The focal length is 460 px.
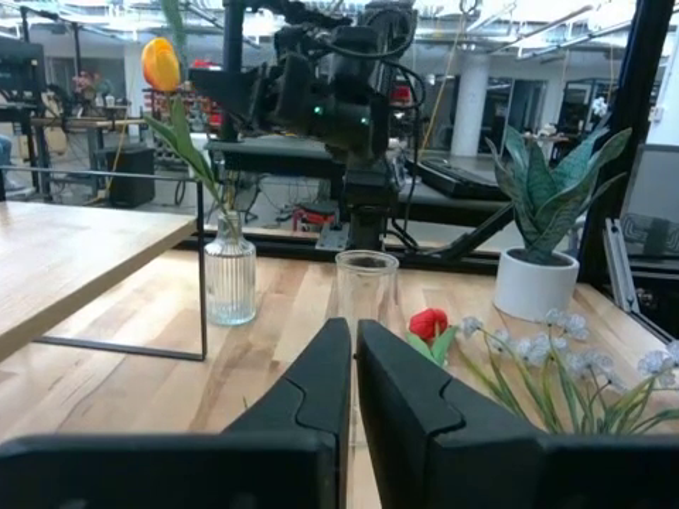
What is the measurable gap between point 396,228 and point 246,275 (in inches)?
12.92

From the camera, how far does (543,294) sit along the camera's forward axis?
59.0 cm

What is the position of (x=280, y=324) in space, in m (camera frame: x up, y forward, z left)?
(-0.082, 0.535, 0.070)

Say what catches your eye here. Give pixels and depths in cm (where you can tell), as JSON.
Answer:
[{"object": "white pot", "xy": [535, 289], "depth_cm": 59.1}, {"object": "empty clear glass vase", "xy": [367, 289]}]

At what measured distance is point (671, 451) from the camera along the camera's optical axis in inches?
1.42

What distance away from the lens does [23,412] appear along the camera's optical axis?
1.115ft

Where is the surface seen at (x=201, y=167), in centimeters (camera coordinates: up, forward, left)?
(9.0, 46.5, 14.3)

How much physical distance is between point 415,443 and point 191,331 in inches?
18.49

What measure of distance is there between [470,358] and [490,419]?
45.5cm

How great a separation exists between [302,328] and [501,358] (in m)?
0.22

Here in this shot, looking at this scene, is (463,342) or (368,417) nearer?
(368,417)

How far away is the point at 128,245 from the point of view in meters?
0.33

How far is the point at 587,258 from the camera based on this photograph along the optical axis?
734mm

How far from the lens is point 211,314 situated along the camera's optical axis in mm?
525

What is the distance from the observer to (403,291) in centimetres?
66.3

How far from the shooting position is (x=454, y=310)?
1.999 feet

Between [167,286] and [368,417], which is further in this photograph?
[167,286]

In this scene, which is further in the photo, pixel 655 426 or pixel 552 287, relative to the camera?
pixel 552 287
